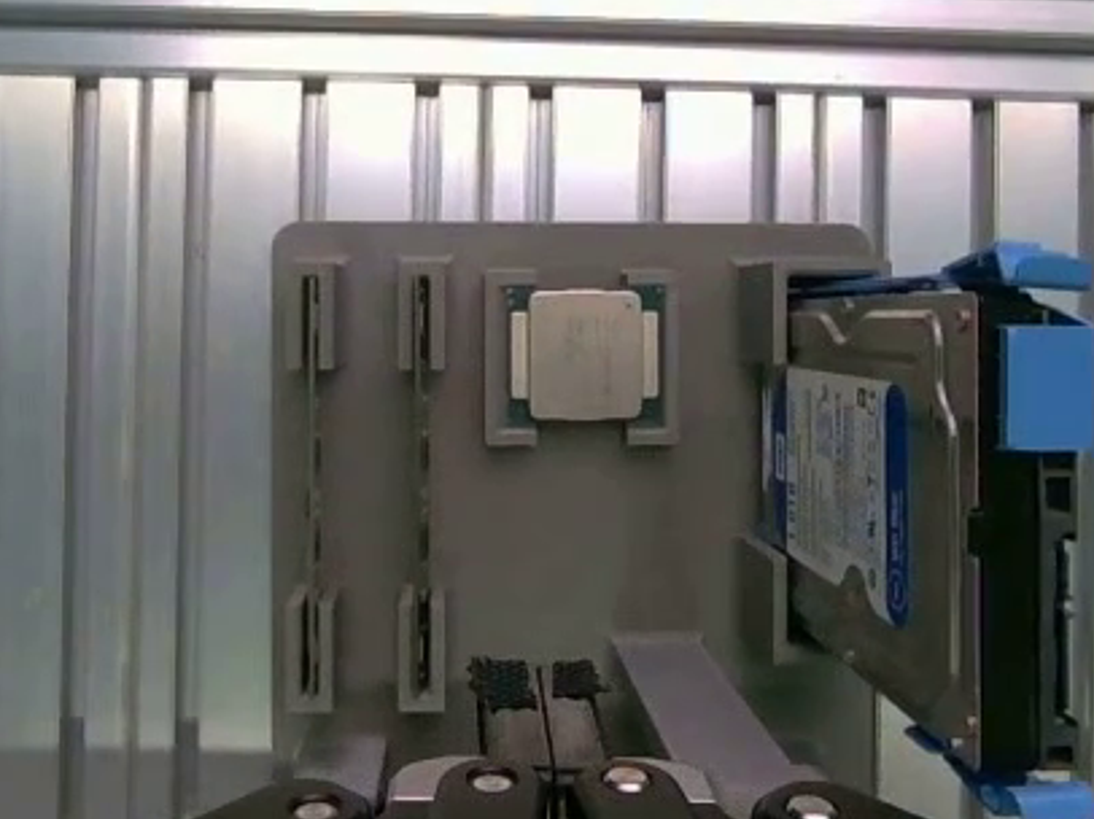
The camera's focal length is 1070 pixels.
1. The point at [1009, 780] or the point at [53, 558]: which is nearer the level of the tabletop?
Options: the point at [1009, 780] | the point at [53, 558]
the point at [53, 558]
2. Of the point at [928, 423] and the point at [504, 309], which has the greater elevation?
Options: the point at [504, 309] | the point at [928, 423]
the point at [928, 423]
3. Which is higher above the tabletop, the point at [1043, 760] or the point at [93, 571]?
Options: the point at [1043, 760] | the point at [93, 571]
the point at [1043, 760]
